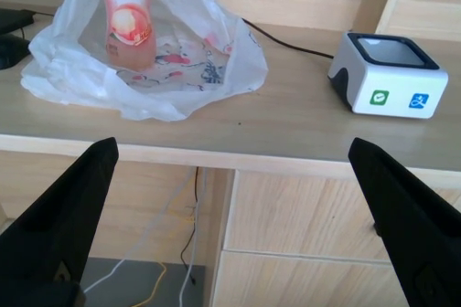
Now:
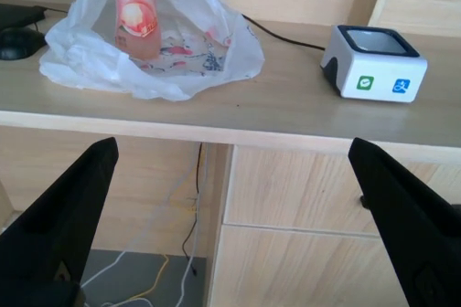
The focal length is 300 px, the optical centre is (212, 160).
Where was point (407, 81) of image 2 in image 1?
[425, 96]
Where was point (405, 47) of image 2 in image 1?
[423, 59]
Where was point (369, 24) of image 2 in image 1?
[377, 28]
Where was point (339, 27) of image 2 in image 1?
[349, 35]
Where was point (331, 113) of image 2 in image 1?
[341, 131]
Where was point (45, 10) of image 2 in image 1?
[33, 14]
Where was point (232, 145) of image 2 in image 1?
[233, 170]
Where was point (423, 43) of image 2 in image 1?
[434, 49]
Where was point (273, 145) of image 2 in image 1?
[279, 170]
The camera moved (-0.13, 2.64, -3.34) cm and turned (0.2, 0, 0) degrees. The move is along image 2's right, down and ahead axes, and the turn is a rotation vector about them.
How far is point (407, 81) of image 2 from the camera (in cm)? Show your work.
Same point in image 1: (425, 96)
Lens distortion: small
Corrected for the turn = (425, 96) rotated by (-0.2, 0, 0) degrees = (425, 97)
Shift in x = 425 - 407 = 18 px
Pixels from centre = 425 - 212 = 213 px
Depth = (focal length · move right - pixels from centre · move ahead) / shift = (300 · (-0.13) - 213 · (-3.34)) / 18 = (-39 - (-711.42)) / 18 = 672.42 / 18 = 37.4 cm
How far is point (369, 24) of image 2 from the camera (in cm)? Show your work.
Same point in image 1: (377, 28)
Lens distortion: small
Corrected for the turn = (377, 28) rotated by (-0.2, 0, 0) degrees = (377, 29)
Shift in x = 377 - 369 = 8 px, too small to triangulate
Depth ≈ 59.2 cm
